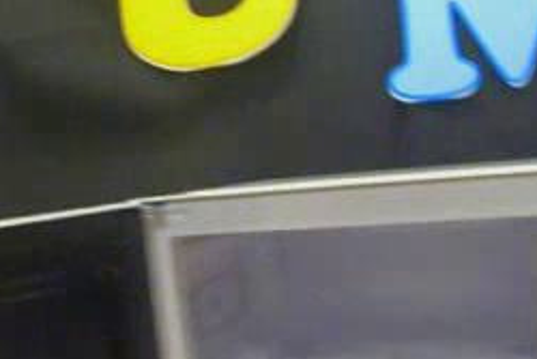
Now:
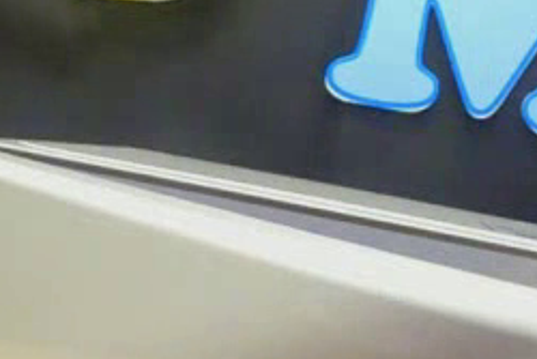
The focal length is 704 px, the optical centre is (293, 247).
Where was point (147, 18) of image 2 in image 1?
[234, 77]
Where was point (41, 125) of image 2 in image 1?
[180, 179]
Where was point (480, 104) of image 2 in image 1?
[516, 74]
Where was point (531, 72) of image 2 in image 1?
out of view
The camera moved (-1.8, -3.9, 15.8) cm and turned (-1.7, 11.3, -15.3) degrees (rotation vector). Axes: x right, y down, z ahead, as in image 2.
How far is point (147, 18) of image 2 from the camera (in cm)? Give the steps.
In image 1: (234, 77)
Lens distortion: too large to triangulate
Estimated depth ≈ 70.1 cm
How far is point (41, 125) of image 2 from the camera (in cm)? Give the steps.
In image 1: (180, 179)
Lens distortion: too large to triangulate
Estimated depth ≈ 71.8 cm
